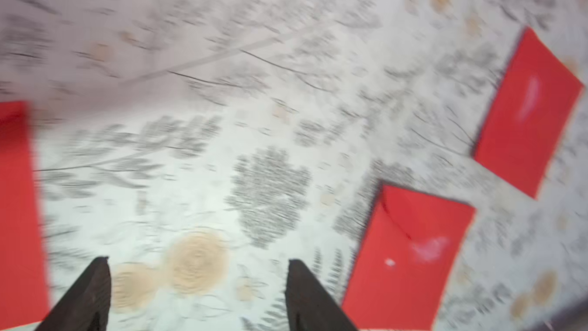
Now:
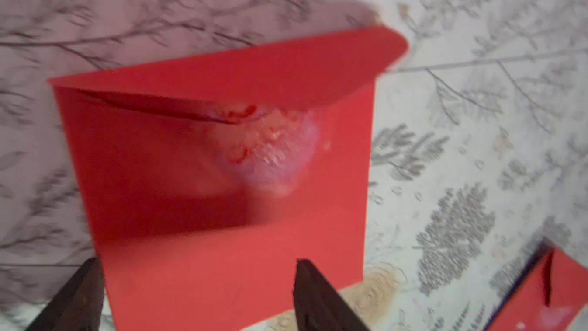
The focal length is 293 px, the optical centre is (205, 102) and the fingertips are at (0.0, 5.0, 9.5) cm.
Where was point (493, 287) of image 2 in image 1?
[341, 231]
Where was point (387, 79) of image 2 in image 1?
[135, 86]
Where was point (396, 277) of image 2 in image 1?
[220, 237]
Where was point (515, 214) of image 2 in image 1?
[331, 165]
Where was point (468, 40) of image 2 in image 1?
[202, 41]
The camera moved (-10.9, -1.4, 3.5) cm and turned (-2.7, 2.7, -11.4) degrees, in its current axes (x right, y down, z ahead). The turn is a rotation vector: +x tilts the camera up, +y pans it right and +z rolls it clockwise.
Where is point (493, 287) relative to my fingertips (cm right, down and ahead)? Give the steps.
Match in image 1: (341, 231)
Lens distortion: small
With the camera's turn undone = (341, 231) rotated by (2.7, -2.7, 11.4) degrees = (297, 235)
Disparity in x = 297 - 493 = -196 px
Pixels from centre = 297 - 205 = 92 px
Depth = (focal length * move right - pixels from centre * move ahead) / disparity = (293 * (-10.9) - 92 * 3.5) / (-196) = (-3193.7 - 322) / (-196) = -3515.7 / (-196) = 17.9 cm
Right of the camera ~ 17.7 cm
Down from the camera ~ 10.5 cm
From the fingertips = (right, down, depth) - fingertips = (17.7, 10.5, 17.9) - (0.0, 5.0, 9.5) = (17.7, 5.5, 8.4) cm
If I closed now, would that point be between the fingertips? no
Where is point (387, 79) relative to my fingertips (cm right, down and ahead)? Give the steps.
Match in image 1: (135, 86)
Lens distortion: small
With the camera's turn undone = (135, 86) rotated by (2.7, -2.7, 11.4) degrees = (126, 57)
Disparity in x = 126 - 387 = -261 px
Pixels from centre = 126 - 205 = -79 px
Depth = (focal length * move right - pixels from centre * move ahead) / disparity = (293 * (-10.9) - (-79) * 3.5) / (-261) = (-3193.7 - (-276.5)) / (-261) = -2917.2 / (-261) = 11.2 cm
Right of the camera = (x - centre x) * depth / focal length = (387 - 205) * 11.2 / 293 = 7.0 cm
Down from the camera = (y - centre y) * depth / focal length = (79 - 102) * 11.2 / 293 = -0.9 cm
From the fingertips = (right, down, depth) - fingertips = (7.0, -0.9, 11.2) - (0.0, 5.0, 9.5) = (7.0, -5.9, 1.7) cm
If I closed now, would that point be between the fingertips? no
